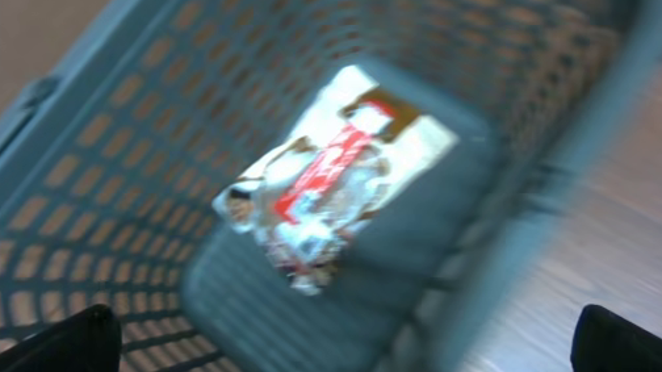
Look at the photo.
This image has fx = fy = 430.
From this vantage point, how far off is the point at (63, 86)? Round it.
~0.27 m

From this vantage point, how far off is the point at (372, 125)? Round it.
~0.45 m

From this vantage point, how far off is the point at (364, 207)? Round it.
~0.45 m

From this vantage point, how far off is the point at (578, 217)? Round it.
~0.44 m

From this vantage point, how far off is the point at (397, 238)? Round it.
~0.44 m

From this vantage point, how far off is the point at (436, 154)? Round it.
~0.45 m

